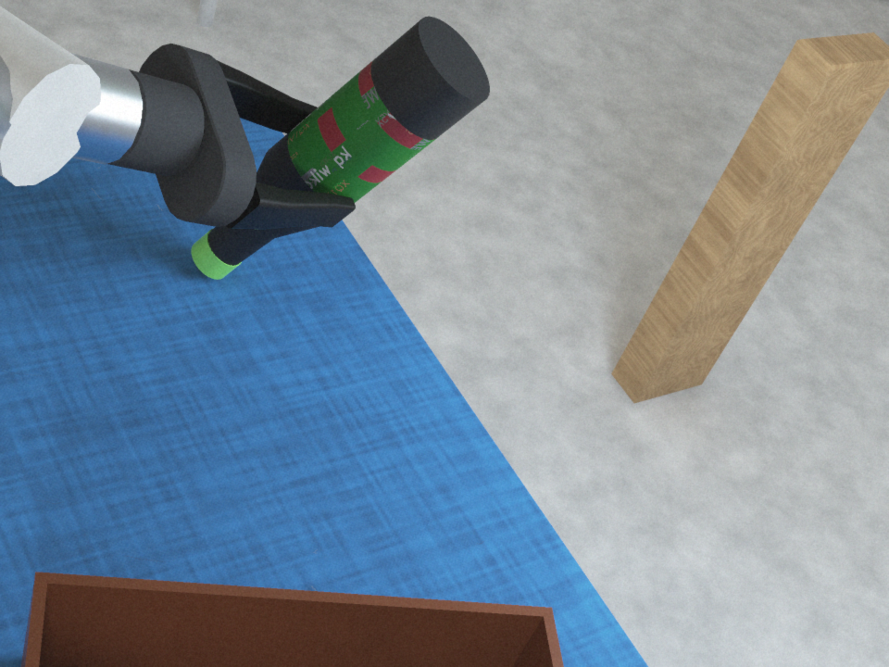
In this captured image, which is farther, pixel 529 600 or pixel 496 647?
pixel 529 600

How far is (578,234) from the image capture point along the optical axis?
2.268 meters

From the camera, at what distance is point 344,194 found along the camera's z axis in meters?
0.832

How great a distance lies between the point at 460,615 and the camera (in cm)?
69.2

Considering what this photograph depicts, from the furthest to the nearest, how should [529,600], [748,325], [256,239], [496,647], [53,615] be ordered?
[748,325], [256,239], [529,600], [496,647], [53,615]

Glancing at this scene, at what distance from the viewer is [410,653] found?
0.712 m

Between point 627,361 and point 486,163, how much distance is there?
1.671 ft

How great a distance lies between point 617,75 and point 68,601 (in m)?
2.190

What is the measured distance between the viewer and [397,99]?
78.5 cm

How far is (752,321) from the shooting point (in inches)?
88.26

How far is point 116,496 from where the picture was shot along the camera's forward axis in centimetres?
76.7

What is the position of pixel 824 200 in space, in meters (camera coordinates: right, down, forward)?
(0.722, -0.252, 2.575)

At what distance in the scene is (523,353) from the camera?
79.59 inches

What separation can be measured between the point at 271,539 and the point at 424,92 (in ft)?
0.890

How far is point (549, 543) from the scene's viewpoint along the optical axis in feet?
2.747

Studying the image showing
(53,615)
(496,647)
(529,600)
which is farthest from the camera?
(529,600)

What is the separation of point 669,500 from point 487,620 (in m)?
1.236

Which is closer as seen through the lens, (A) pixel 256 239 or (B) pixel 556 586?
(B) pixel 556 586

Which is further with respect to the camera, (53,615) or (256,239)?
(256,239)

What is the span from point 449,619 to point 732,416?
1.437 meters

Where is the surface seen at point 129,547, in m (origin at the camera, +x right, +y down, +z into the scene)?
(-0.174, 0.118, 0.746)

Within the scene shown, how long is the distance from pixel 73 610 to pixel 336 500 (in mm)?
201

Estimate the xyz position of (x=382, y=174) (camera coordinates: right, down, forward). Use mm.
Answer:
(-38, -97, 826)
